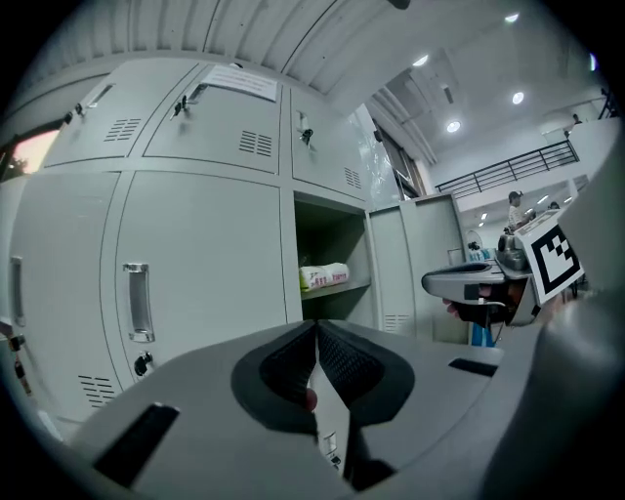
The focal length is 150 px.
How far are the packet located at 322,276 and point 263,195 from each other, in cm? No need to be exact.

20 cm

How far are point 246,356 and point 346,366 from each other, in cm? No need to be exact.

6 cm

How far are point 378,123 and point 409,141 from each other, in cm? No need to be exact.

164 cm

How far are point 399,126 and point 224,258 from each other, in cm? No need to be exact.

567 cm

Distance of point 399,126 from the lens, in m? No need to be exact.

3.35 m

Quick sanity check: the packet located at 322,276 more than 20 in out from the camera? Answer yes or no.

no

